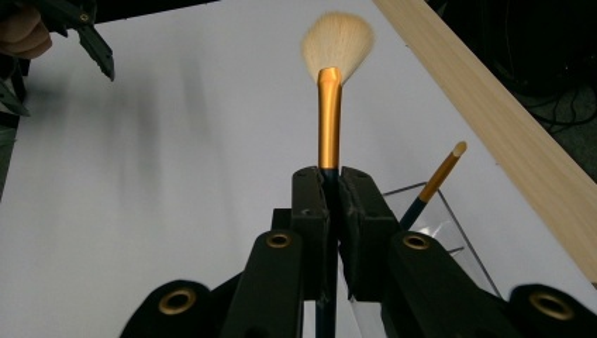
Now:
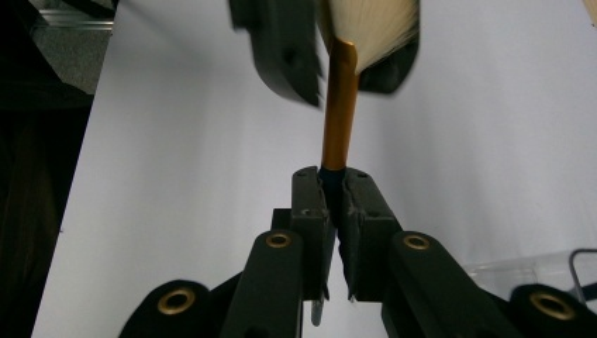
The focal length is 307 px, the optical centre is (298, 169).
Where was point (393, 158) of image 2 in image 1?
[270, 177]
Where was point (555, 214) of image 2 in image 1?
[404, 185]
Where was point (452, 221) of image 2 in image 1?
hidden
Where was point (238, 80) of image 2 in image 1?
[133, 150]
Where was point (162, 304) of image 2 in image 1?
on the gripper
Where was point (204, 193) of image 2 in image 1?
[112, 250]
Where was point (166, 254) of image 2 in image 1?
[81, 313]
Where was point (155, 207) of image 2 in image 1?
[68, 275]
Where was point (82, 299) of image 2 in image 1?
out of view
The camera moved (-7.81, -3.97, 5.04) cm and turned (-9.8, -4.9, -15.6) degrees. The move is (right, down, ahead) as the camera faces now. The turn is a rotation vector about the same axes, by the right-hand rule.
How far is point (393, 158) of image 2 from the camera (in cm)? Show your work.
In image 1: (270, 177)
Lens distortion: small
Without the rotation = (270, 177) rotated by (9.8, 4.9, 15.6) degrees = (302, 121)
Disparity in x = 302 - 393 = -91 px
Pixels from centre = 302 - 298 = 4 px
Depth = (focal length * move right - pixels from centre * move ahead) / disparity = (307 * (-7.81) - 4 * 5.04) / (-91) = (-2397.67 - 20.16) / (-91) = -2417.83 / (-91) = 26.6 cm
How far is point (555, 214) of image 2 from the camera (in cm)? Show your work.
In image 1: (404, 185)
Lens distortion: small
Without the rotation = (404, 185) rotated by (9.8, 4.9, 15.6) degrees = (432, 165)
Disparity in x = 432 - 555 = -123 px
Pixels from centre = 432 - 298 = 134 px
Depth = (focal length * move right - pixels from centre * move ahead) / disparity = (307 * (-7.81) - 134 * 5.04) / (-123) = (-2397.67 - 675.36) / (-123) = -3073.03 / (-123) = 25.0 cm
